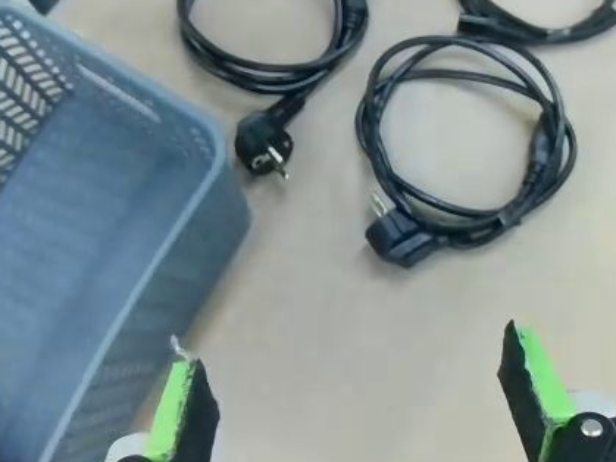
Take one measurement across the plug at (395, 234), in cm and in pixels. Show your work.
Physical span ≈ 3.1 cm
Endpoints: (380, 255), (409, 216)
Span in the image = √((409 - 380)² + (255 - 216)²) = 49 px
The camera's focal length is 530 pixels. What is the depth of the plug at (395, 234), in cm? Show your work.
Distance from the camera = focal length · physical span / span in the image = 530 · 3.1 / 49 = 33.5 cm
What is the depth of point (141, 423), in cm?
33.9
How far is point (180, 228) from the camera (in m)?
0.242
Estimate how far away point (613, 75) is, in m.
0.403
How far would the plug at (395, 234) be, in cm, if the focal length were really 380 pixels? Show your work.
Distance from the camera = focal length · physical span / span in the image = 380 · 3.1 / 49 = 24.0 cm
